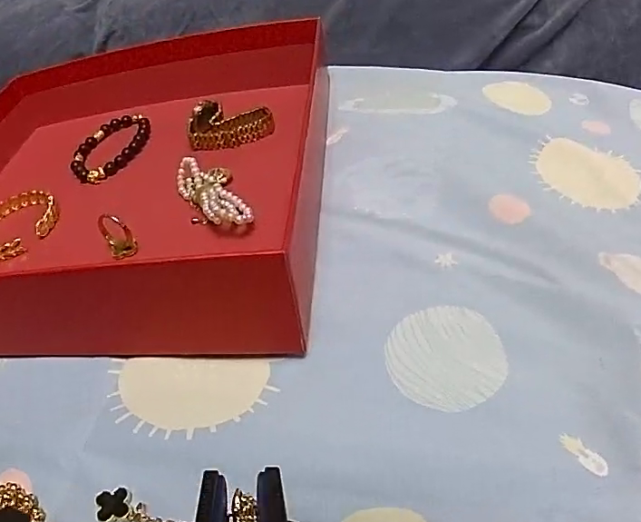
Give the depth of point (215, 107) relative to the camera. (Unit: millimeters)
Its depth is about 338 millimeters.
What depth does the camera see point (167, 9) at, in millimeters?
I'd say 774 millimeters.
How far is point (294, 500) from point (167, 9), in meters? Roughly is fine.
Just about 0.80 meters.
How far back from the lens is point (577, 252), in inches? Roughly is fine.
I'd say 9 inches.
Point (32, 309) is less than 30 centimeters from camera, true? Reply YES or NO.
YES
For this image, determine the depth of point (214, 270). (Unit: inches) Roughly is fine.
Close to 7 inches.
